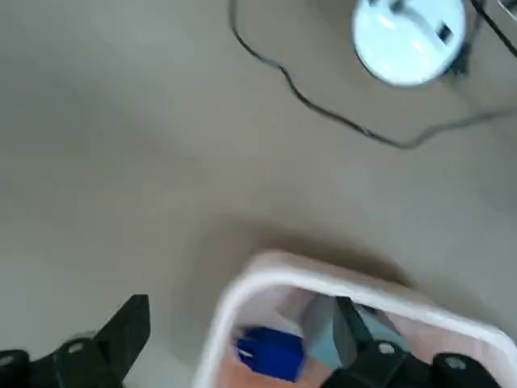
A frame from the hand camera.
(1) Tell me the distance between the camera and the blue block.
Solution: ~440 mm
